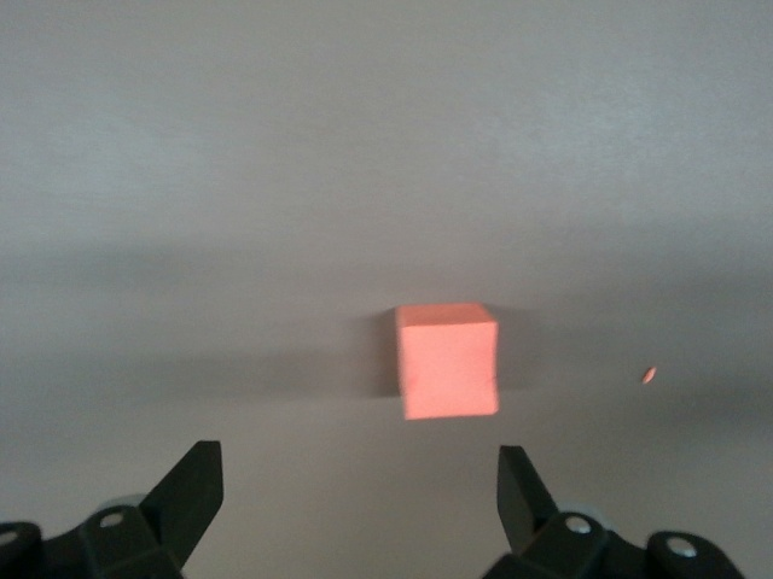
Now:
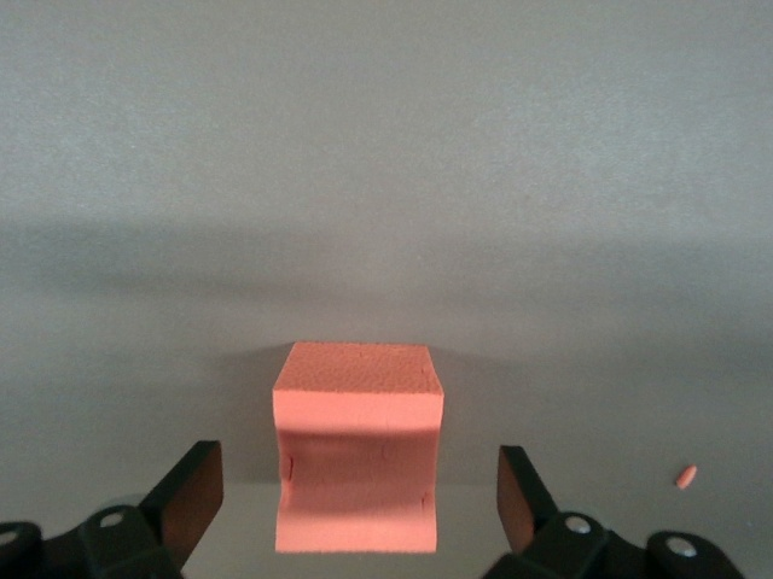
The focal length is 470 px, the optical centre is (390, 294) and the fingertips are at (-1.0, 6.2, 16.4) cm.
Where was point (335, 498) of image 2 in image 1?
[437, 387]
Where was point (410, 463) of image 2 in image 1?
[477, 365]
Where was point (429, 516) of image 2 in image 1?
[490, 394]
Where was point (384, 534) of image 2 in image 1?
[466, 406]
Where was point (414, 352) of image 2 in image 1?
[473, 306]
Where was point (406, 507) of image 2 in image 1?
[477, 390]
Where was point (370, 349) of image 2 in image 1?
[445, 306]
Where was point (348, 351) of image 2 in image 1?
[432, 309]
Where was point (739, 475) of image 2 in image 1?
[683, 372]
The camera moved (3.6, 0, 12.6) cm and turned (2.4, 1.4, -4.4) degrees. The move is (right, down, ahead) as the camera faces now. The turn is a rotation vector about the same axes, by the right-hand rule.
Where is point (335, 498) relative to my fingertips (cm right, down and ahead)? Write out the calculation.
In image 1: (437, 387)
Lens distortion: small
Without the rotation = (437, 387) rotated by (-2.4, -1.4, 4.4) degrees = (418, 410)
Parallax in y = 410 − 498 = -88 px
Pixels from centre = 410 − 294 = 116 px
Depth = (focal length × move down − pixels from centre × move ahead) ÷ parallax = (470 × 0 − 116 × 12.6) ÷ (-88) = (0 − 1461.6) ÷ (-88) = -1461.6 ÷ (-88) = 16.6 cm
Right of the camera = (x − centre x) × depth ÷ focal length = (335 − 390) × 16.6 ÷ 470 = -1.9 cm
Down from the camera = (y − centre y) × depth ÷ focal length = (498 − 294) × 16.6 ÷ 470 = 7.2 cm
From the fingertips = (right, down, depth) − fingertips = (-1.9, 7.2, 16.6) − (-1.0, 6.2, 16.4) = (-0.9, 1.0, 0.2) cm
Would the fingertips close on that exact spot? maybe
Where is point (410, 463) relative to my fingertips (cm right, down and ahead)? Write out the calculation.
In image 1: (477, 365)
Lens distortion: small
Without the rotation = (477, 365) rotated by (-2.4, -1.4, 4.4) degrees = (459, 391)
Parallax in y = 391 − 463 = -72 px
Pixels from centre = 391 − 294 = 97 px
Depth = (focal length × move down − pixels from centre × move ahead) ÷ parallax = (470 × 0 − 97 × 12.6) ÷ (-72) = (0 − 1222.2) ÷ (-72) = -1222.2 ÷ (-72) = 17.0 cm
Right of the camera = (x − centre x) × depth ÷ focal length = (410 − 390) × 17.0 ÷ 470 = 0.7 cm
Down from the camera = (y − centre y) × depth ÷ focal length = (463 − 294) × 17.0 ÷ 470 = 6.1 cm
From the fingertips = (right, down, depth) − fingertips = (0.7, 6.1, 17.0) − (-1.0, 6.2, 16.4) = (1.7, -0.1, 0.6) cm
Would the fingertips close on that exact spot? yes
